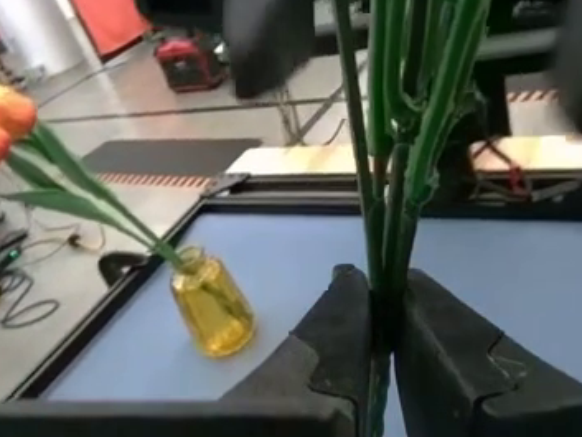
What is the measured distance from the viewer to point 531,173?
596 millimetres

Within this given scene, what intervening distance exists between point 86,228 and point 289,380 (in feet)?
9.972

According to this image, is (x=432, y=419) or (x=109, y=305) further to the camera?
(x=109, y=305)

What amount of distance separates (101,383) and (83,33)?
5583 mm

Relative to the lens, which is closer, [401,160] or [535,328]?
[401,160]

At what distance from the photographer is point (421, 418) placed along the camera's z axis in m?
0.078

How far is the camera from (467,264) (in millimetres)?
537

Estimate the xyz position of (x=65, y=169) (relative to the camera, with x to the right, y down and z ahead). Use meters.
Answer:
(-0.177, -0.039, 0.434)

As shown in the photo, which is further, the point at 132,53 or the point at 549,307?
the point at 132,53

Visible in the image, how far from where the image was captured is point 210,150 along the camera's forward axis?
3.200m

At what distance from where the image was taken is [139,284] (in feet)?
2.281

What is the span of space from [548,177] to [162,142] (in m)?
3.205

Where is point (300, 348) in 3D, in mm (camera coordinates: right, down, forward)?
(1, 17, 72)

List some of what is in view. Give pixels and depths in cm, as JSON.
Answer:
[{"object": "green stems", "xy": [398, 76], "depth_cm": 7.9}]

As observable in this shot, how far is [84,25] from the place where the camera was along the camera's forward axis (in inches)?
206.77

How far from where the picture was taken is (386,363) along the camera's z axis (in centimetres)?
9.7

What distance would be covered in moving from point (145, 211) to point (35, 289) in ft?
2.026

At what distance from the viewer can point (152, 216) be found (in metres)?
2.767
